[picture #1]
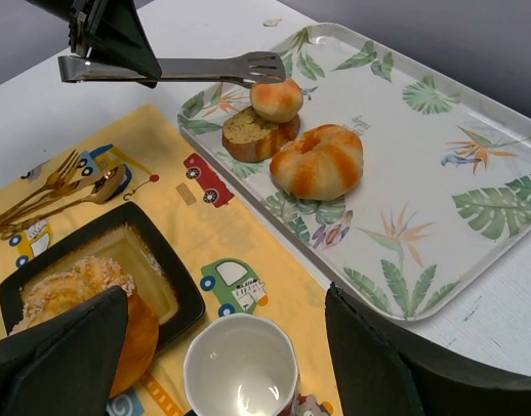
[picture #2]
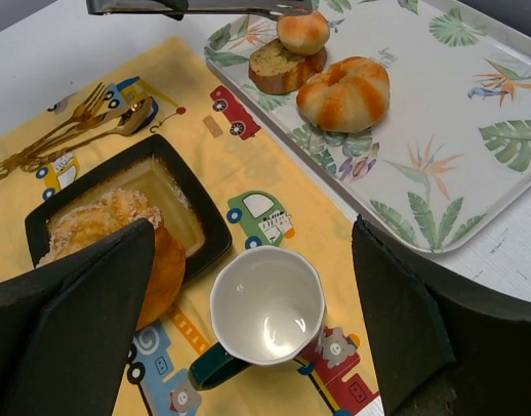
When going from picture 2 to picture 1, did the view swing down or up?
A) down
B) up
B
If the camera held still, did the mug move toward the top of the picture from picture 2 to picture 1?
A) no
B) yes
A
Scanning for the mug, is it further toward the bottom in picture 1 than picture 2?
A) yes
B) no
A
